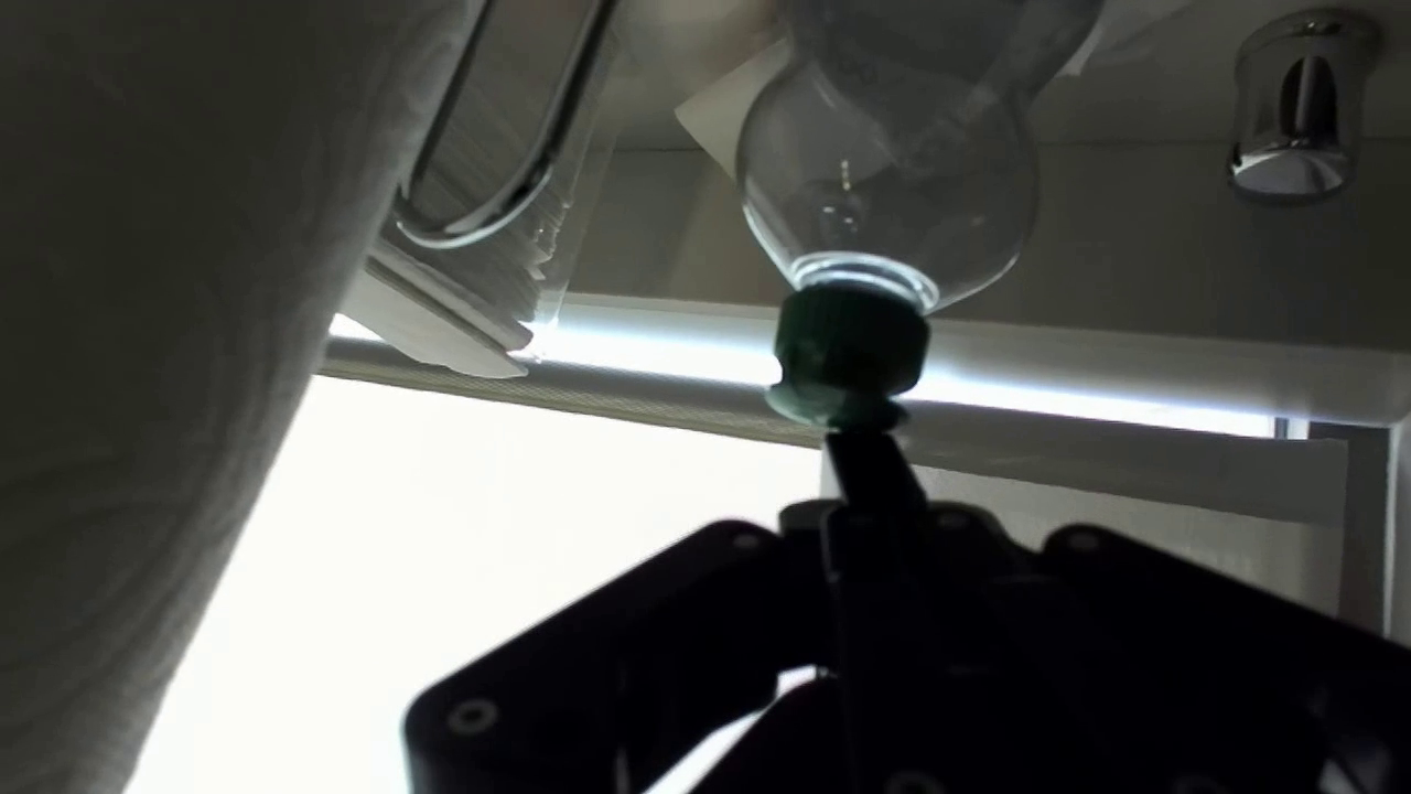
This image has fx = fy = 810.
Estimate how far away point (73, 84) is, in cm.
7.6
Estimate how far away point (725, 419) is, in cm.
55.4
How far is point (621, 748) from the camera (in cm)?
8.9
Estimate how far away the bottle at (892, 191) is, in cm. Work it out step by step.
Actual size: about 6.2 cm
Edge pixels: (738, 143), (1026, 234)
Size in pixels = sqrt((1026 - 738)^2 + (234 - 143)^2) = 302 px
Depth = focal length * actual size / size in pixels = 810 * 6.2 / 302 = 16.6 cm
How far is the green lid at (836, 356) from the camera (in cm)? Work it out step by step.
Actual size: about 2.9 cm
Edge pixels: (774, 345), (921, 373)
Size in pixels = sqrt((921 - 774)^2 + (373 - 345)^2) = 150 px
Depth = focal length * actual size / size in pixels = 810 * 2.9 / 150 = 15.7 cm
